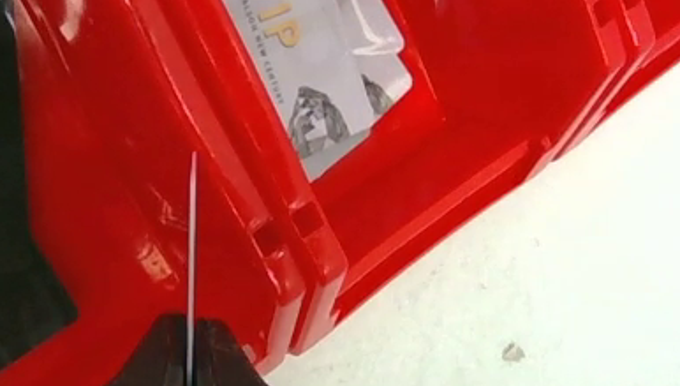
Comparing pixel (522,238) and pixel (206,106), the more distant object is pixel (522,238).
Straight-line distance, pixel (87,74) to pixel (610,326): 27cm.
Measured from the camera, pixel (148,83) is 18cm away.
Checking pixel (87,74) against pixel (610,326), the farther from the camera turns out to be pixel (610,326).
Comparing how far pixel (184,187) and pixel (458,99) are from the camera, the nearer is pixel (184,187).
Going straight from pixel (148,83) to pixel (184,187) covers 3cm.
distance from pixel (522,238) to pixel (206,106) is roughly 20cm
